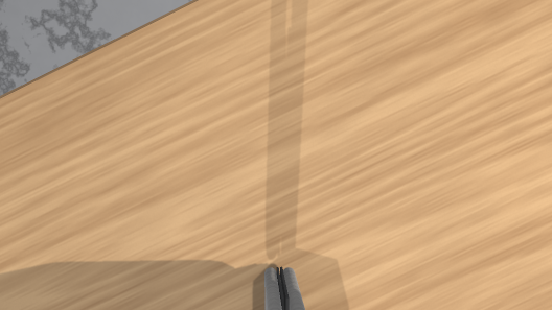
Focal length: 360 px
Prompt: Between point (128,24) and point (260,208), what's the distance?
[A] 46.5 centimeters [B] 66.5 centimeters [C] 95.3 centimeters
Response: [C]

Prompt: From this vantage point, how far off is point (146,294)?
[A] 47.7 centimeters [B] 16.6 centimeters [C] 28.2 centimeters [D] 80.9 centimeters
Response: [B]

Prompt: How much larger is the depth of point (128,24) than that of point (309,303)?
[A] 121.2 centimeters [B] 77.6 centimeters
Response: [B]

